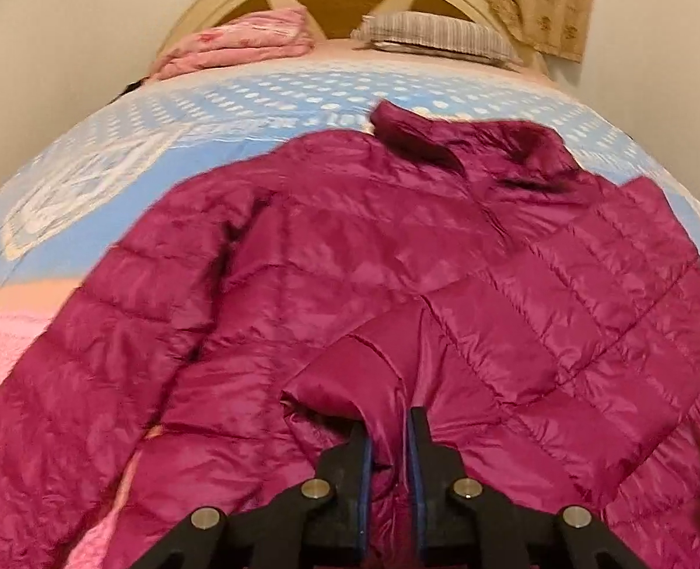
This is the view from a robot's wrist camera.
1. Which one's nearer, the surface at column 574, row 313 or the surface at column 569, row 421? Answer in a sentence.
The surface at column 574, row 313 and the surface at column 569, row 421 differ in depth, and the closer of them is the surface at column 569, row 421.
2. Which lies at the greater depth: the surface at column 591, row 466 or the surface at column 420, row 179? Answer in a sentence.
Checking the surface at column 591, row 466 against the surface at column 420, row 179, the farther from the camera turns out to be the surface at column 420, row 179.
3. is the surface at column 234, row 293 closer than 100 mm to the camera
(yes/no)
no
4. Camera-wise, the surface at column 227, row 205 or the surface at column 481, row 548, which is closer? Answer in a sentence.
Between the surface at column 227, row 205 and the surface at column 481, row 548, the one that comes first in depth is the surface at column 481, row 548.
5. How distant is the surface at column 234, row 293 from the surface at column 420, row 179? Answer in a sentence.
The Euclidean distance from the surface at column 420, row 179 to the surface at column 234, row 293 measures 193 mm.
